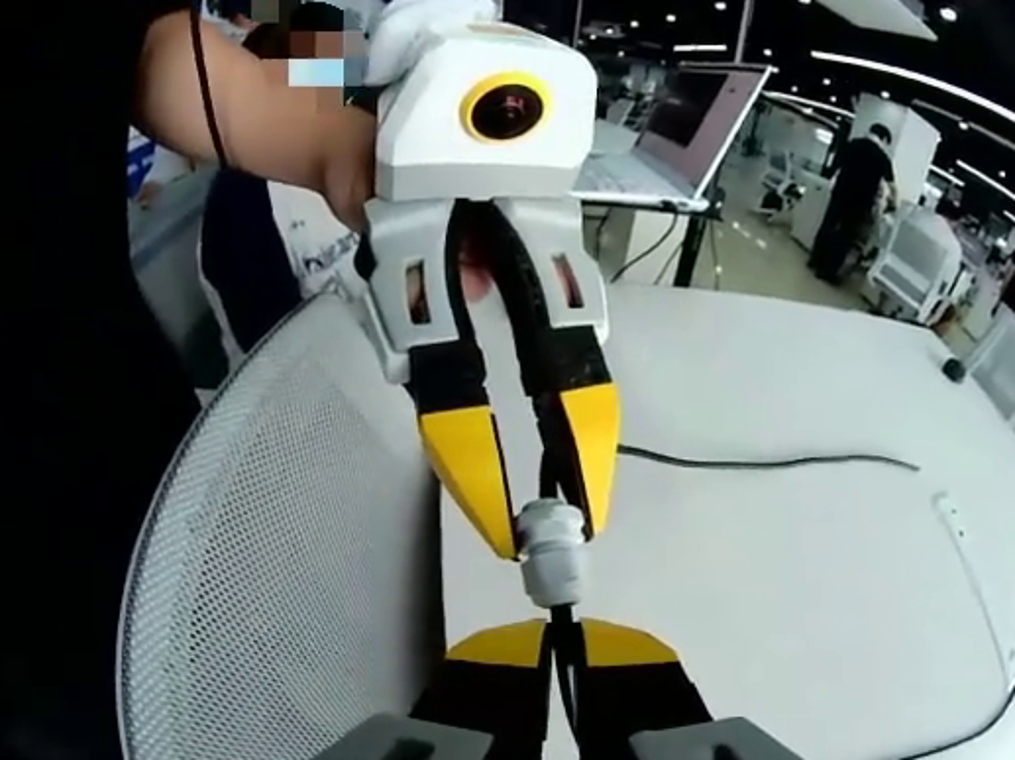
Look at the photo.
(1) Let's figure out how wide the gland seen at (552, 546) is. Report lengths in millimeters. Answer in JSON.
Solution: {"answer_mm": 19}
